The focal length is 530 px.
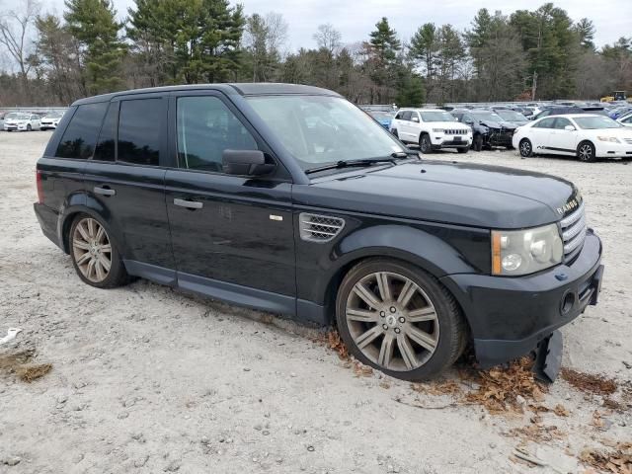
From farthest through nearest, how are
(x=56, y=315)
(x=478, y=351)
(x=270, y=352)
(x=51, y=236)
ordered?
(x=51, y=236)
(x=56, y=315)
(x=270, y=352)
(x=478, y=351)

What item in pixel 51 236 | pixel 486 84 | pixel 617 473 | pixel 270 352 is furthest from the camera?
pixel 486 84

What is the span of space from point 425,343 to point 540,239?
90 cm

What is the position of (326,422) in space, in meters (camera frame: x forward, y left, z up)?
(2.98, -0.06, -1.03)

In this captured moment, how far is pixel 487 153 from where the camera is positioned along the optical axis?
1978 centimetres

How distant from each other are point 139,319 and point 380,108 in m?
46.6

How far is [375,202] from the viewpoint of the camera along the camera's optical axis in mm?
3217

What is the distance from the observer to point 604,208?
29.2 ft

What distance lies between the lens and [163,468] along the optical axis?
2.63 metres

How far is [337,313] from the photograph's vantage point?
3537mm

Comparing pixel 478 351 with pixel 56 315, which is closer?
pixel 478 351

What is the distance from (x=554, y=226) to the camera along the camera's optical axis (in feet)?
10.1

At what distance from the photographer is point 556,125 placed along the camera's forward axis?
17.1 m

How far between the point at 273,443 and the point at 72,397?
136cm

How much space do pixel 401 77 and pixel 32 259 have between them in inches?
2763

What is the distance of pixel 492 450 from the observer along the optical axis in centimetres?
271

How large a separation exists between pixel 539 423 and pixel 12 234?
728 centimetres

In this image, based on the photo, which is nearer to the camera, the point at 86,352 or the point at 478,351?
the point at 478,351

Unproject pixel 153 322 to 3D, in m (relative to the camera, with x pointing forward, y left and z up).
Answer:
(4.36, 1.33, -0.70)

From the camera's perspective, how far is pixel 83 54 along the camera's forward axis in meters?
58.3

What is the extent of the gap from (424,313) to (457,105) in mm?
58146

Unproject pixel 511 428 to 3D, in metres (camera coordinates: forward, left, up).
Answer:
(2.88, -1.05, -1.03)

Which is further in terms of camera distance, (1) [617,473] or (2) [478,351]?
(2) [478,351]
